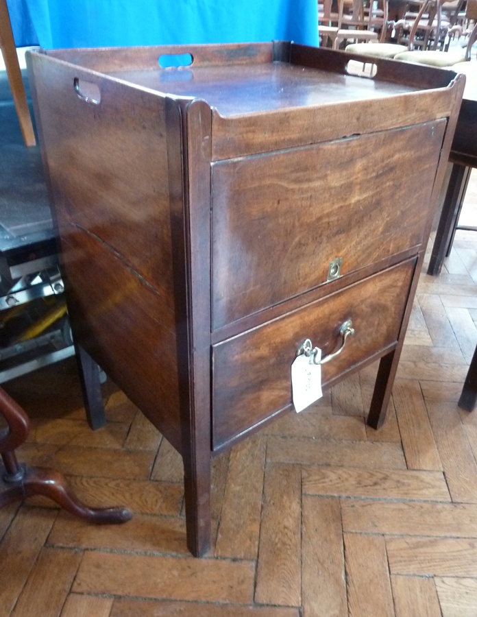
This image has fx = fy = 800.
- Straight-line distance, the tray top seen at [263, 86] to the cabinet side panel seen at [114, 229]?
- 0.41 m
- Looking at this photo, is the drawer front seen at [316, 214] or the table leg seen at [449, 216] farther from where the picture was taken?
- the table leg
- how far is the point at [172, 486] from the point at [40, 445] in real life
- 0.35 m
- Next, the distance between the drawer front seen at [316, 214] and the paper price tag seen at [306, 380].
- 0.37 m
